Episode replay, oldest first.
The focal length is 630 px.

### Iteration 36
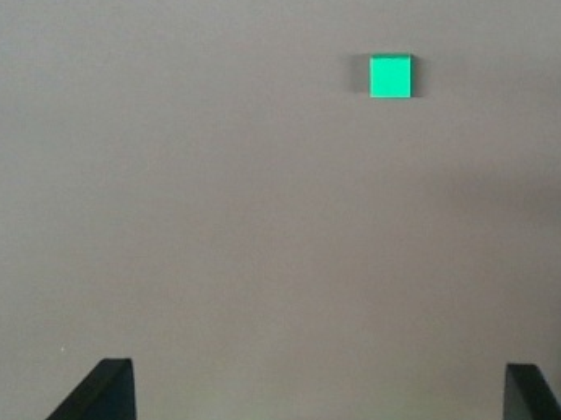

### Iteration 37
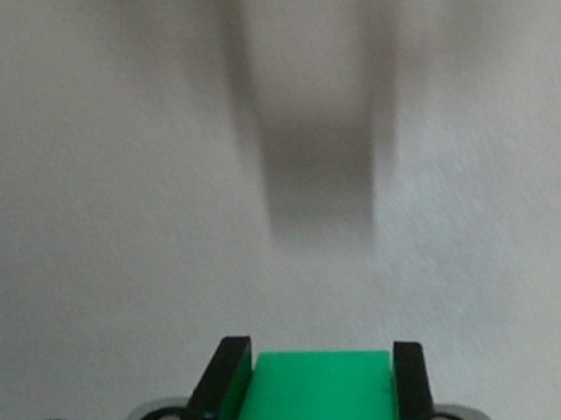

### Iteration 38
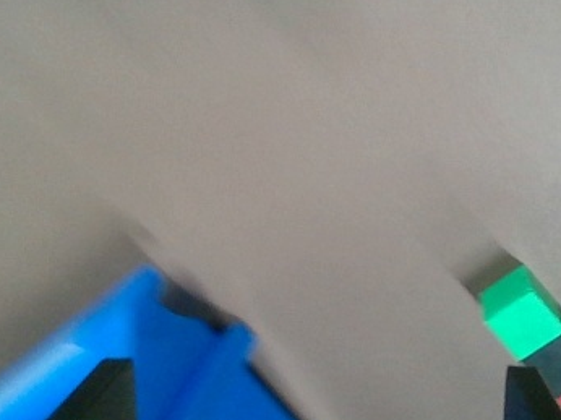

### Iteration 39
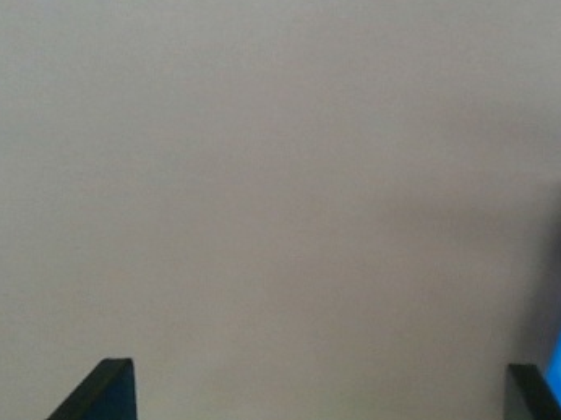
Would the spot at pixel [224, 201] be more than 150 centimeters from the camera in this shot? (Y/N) N
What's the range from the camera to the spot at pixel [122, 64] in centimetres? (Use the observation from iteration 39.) 60.9 centimeters
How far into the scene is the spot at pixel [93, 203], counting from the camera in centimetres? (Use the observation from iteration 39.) 65.7 centimeters
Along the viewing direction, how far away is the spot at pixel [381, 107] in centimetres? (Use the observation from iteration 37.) 18.5 centimeters
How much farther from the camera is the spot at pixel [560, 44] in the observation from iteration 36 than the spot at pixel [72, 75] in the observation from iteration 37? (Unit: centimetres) 32.2 centimeters
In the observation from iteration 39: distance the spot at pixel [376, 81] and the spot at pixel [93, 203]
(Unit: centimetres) 30.8 centimeters
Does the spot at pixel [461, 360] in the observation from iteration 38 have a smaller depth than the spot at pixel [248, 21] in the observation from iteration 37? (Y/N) N
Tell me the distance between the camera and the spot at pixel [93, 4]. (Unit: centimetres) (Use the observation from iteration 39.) 59.5 centimeters
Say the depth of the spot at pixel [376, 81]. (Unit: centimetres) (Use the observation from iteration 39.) 57.8 centimeters
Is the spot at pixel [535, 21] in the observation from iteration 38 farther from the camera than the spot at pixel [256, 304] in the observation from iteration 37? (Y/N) Y
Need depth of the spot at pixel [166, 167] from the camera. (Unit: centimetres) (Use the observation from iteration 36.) 64.1 centimeters
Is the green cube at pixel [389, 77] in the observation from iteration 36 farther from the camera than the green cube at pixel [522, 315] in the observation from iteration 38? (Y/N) Y
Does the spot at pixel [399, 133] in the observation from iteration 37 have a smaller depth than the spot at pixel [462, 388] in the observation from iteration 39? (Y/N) Y
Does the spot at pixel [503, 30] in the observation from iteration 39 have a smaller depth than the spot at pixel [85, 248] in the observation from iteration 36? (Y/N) Y
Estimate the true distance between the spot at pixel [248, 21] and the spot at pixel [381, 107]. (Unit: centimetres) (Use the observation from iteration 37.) 4.6 centimeters
